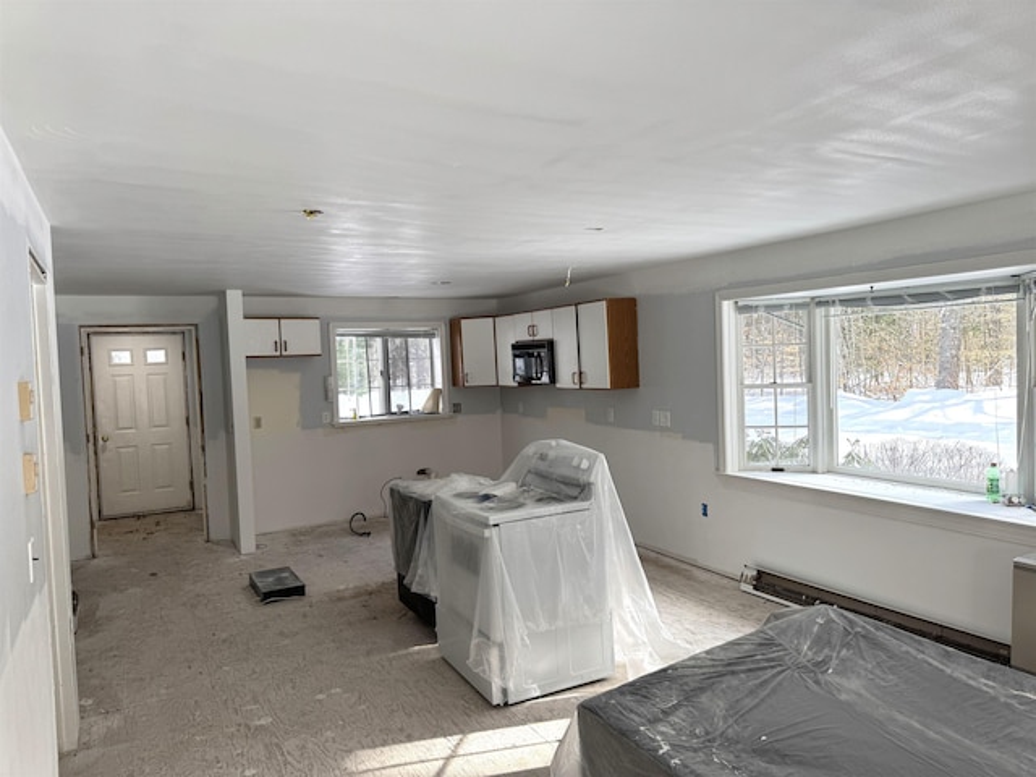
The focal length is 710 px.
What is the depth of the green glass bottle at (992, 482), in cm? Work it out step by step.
Edge pixels: (993, 461), (993, 503)
Actual size ≈ 22.3 cm
Apparent size = 503 − 461 = 42 px
Depth = focal length × actual size / apparent size = 710 × 22.3 / 42 = 377.0 cm
